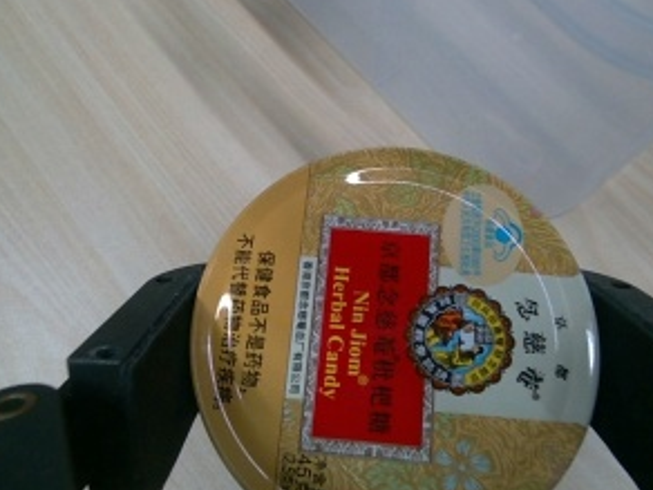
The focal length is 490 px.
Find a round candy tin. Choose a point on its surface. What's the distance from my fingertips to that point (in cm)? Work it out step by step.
Where the fingertips would meet: at (373, 285), depth ≈ 11.2 cm
Round candy tin: at (396, 350), depth ≈ 6.9 cm
Forward = object depth − fingertip depth = 6.9 − 11.2 = -4.3 cm
Right of the fingertips ≈ 0.0 cm
Down from the fingertips ≈ 0.7 cm
Straight-line distance = √(forward² + right² + down²) = √((-4.3)² + 0.0² + 0.7²) = 4.4 cm
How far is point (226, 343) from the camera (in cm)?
7.0
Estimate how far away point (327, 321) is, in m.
0.07
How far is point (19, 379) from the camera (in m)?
0.17
